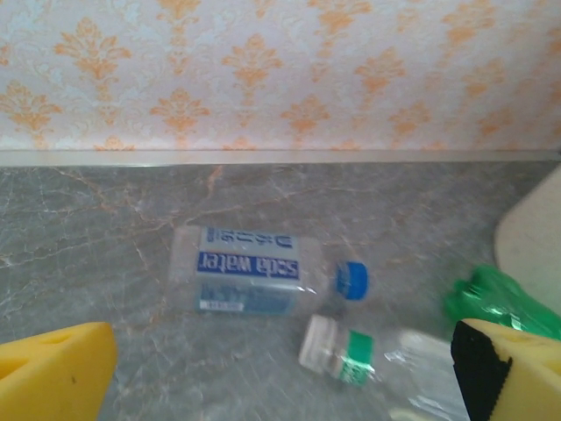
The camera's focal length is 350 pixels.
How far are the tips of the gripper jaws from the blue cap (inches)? 7.9
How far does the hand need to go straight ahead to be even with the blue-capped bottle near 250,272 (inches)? 5.4
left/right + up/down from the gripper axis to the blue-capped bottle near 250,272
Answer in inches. left 0.9, down 3.1
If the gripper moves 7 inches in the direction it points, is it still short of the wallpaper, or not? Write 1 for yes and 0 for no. 1
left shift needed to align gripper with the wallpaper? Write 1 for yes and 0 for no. 1
